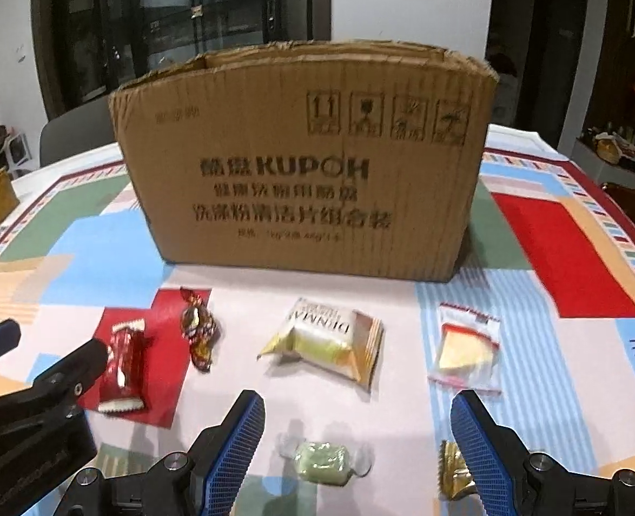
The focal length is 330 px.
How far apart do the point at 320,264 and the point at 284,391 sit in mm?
95

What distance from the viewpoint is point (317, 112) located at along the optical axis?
6.36 inches

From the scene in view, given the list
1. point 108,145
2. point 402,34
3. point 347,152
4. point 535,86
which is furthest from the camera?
point 535,86

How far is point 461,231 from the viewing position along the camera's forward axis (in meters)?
0.194

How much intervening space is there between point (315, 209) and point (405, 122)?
0.250ft

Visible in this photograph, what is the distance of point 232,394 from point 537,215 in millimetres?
335

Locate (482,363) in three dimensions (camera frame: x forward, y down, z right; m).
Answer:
(0.166, 0.058, 0.093)

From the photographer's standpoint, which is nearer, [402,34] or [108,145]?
[108,145]

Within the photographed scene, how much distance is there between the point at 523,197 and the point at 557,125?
2.642 m

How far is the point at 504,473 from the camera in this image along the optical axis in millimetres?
61

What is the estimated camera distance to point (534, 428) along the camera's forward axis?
138 millimetres

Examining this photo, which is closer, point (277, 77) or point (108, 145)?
point (277, 77)

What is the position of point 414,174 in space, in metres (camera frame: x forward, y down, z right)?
(0.174, -0.047, 0.052)

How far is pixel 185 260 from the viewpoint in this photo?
25.9cm

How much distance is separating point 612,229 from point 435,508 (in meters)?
0.377

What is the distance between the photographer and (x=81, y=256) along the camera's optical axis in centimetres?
29.8

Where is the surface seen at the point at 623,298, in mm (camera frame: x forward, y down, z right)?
(202, 25, 269)

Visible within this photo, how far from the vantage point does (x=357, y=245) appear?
0.714 ft

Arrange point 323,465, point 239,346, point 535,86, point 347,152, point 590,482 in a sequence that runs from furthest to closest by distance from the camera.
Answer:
1. point 535,86
2. point 239,346
3. point 347,152
4. point 323,465
5. point 590,482

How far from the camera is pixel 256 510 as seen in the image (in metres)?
0.122

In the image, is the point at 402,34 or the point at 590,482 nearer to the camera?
the point at 590,482

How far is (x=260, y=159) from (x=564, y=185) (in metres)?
0.419

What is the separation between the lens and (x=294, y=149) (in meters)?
0.179
